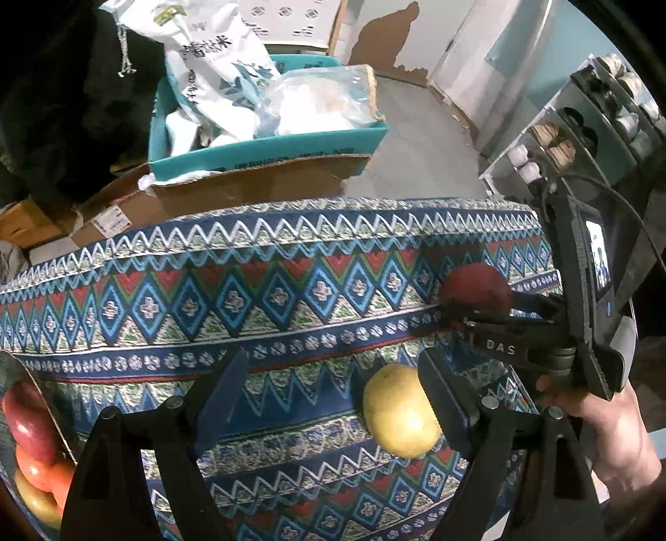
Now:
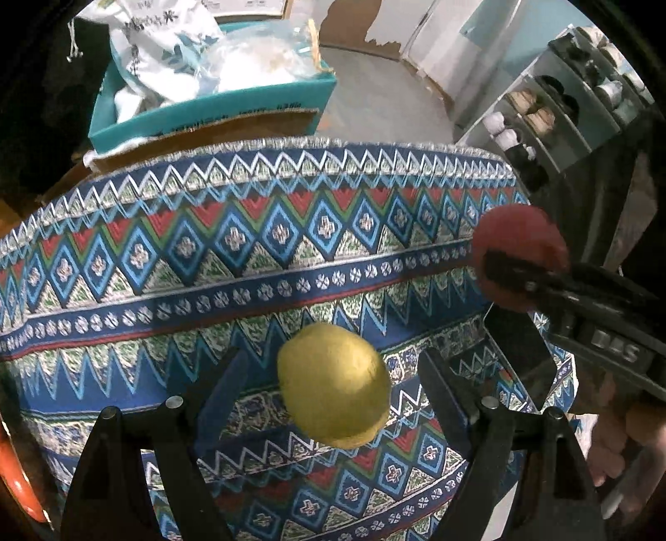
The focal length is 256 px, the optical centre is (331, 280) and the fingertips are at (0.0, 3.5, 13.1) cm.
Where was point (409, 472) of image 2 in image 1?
[415, 495]
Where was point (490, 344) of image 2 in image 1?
[512, 376]
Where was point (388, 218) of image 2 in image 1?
[413, 277]
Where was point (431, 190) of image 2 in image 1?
[453, 248]
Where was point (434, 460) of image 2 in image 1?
[436, 486]
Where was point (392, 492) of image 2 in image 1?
[401, 510]
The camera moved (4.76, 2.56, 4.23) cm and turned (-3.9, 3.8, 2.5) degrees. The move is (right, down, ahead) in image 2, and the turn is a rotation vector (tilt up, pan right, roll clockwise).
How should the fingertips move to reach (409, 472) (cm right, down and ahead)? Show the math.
Match in image 1: (415, 495)
Lens distortion: too large to triangulate
Depth ≈ 15.7 cm
Right of the camera ≈ 6.3 cm
Down from the camera ≈ 15.5 cm
Offset = (right, down, depth) - fingertips = (6.3, 15.5, 15.7) - (0.0, 3.5, 13.1) = (6.3, 12.0, 2.6) cm
Between the fingers? no
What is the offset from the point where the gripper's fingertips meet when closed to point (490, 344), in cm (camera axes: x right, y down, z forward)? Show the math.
Match in image 1: (512, 376)
Lens distortion: too large to triangulate
Depth ≈ 22.2 cm
Right of the camera ≈ 16.5 cm
Down from the camera ≈ 6.6 cm
Offset = (right, down, depth) - fingertips = (16.5, 6.6, 22.2) - (0.0, 3.5, 13.1) = (16.5, 3.1, 9.1) cm
Between the fingers? no
